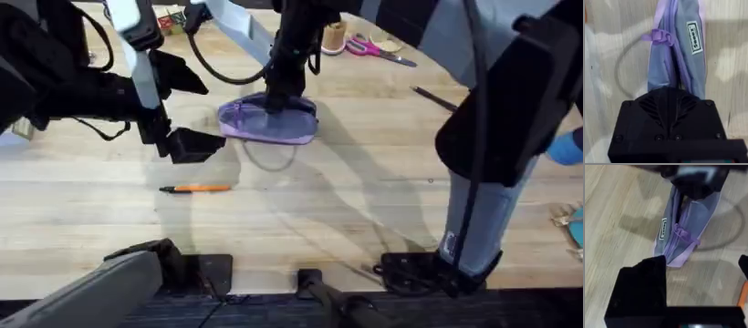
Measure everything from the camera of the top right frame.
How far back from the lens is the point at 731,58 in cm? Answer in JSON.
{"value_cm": 26.2}

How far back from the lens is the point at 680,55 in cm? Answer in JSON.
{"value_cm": 19.1}

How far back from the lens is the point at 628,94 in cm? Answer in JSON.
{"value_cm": 30.6}

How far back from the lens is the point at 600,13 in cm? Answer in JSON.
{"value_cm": 26.7}

